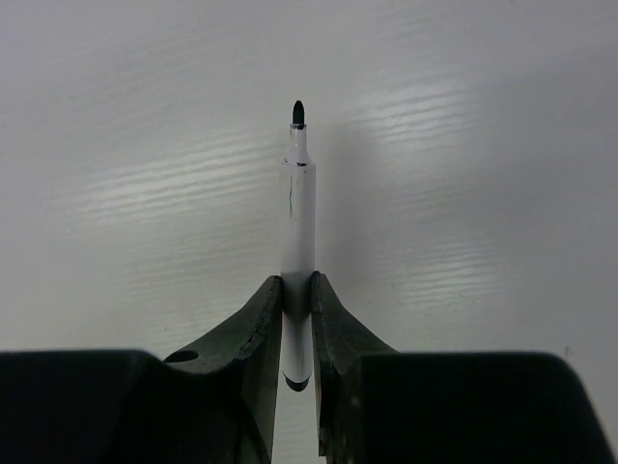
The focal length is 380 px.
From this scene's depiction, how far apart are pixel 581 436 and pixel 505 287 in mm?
169

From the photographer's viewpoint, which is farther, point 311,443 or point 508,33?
point 311,443

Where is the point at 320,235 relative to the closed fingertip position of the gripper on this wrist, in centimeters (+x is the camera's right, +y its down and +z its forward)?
(1.0, -1.9, 3.4)

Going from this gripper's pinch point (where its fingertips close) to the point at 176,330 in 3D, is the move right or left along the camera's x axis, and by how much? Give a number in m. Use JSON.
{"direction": "left", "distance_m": 0.065}

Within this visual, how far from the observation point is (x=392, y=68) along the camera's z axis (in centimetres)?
16.6

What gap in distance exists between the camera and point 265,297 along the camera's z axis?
0.382 ft

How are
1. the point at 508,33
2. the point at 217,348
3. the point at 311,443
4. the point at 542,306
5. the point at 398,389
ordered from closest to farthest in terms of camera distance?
1. the point at 398,389
2. the point at 217,348
3. the point at 508,33
4. the point at 542,306
5. the point at 311,443

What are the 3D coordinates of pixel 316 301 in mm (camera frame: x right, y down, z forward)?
(2, 20, 113)

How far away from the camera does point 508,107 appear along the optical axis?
0.545ft

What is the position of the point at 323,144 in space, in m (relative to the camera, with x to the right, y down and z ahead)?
(0.006, -0.041, 0.174)

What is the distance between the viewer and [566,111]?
0.542ft

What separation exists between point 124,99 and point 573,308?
0.774 feet

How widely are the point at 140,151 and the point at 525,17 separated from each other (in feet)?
0.592

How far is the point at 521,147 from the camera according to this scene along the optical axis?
16.9 cm

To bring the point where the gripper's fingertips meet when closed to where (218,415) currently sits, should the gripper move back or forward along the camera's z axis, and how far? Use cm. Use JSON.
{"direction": "back", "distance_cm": 9.6}

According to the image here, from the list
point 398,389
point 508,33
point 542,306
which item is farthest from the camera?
point 542,306

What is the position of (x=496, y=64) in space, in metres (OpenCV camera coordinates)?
(0.080, -0.073, 0.163)

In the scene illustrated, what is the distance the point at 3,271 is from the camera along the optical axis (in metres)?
0.197

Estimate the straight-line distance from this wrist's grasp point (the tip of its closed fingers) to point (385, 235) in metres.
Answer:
0.055

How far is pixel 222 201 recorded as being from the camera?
7.19 inches

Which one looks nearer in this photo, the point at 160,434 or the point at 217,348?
the point at 160,434

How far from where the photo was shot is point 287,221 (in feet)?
0.425

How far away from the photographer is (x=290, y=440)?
0.678 feet

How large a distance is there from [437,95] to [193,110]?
4.34 inches

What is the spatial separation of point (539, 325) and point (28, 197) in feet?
0.856

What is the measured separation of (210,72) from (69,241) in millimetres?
110

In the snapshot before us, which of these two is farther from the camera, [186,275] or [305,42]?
[186,275]
